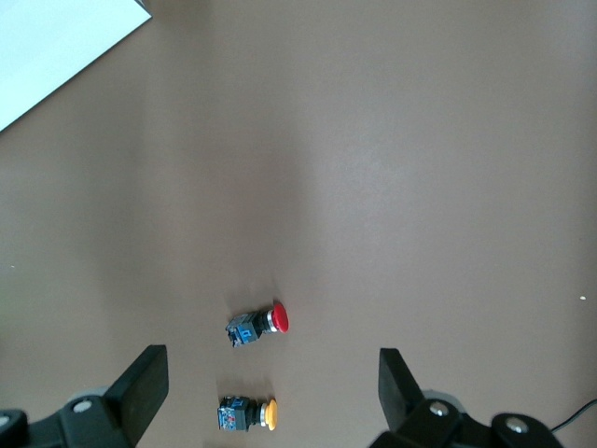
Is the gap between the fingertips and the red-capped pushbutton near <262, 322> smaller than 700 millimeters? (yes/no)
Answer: yes
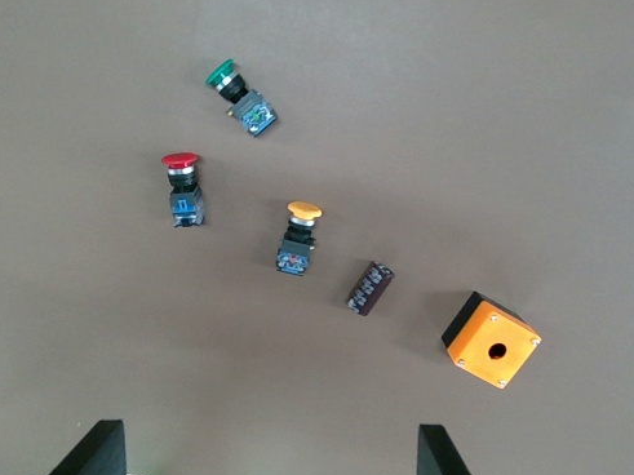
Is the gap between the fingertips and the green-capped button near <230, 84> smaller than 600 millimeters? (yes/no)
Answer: yes
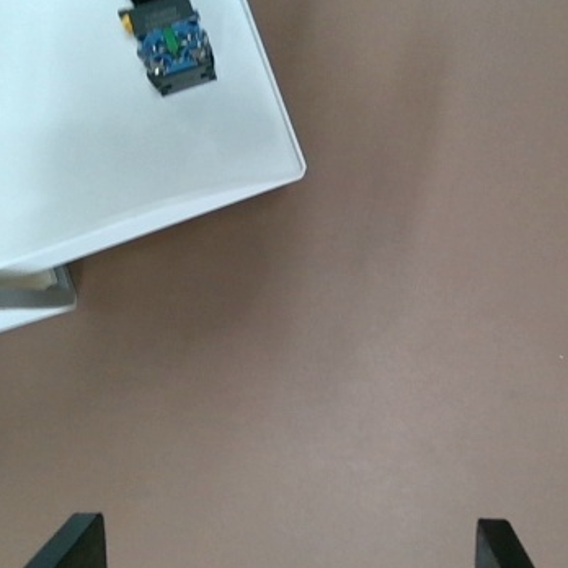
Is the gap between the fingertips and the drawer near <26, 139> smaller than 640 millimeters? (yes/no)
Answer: yes
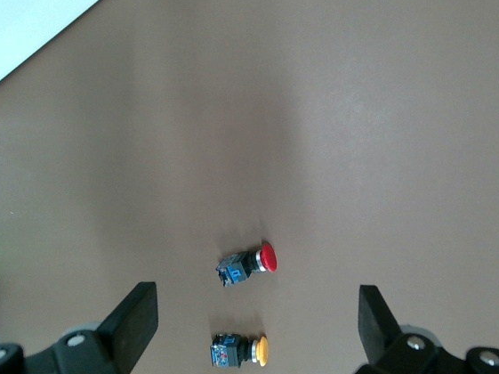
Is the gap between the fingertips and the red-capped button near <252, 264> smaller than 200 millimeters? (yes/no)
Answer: no
